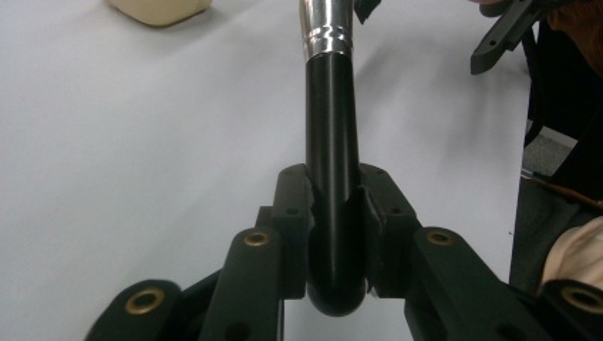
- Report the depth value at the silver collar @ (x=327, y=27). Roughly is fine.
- 10 cm
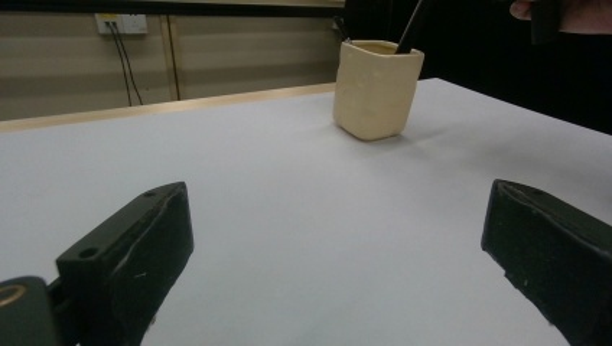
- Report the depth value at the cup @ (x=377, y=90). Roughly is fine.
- 36 cm
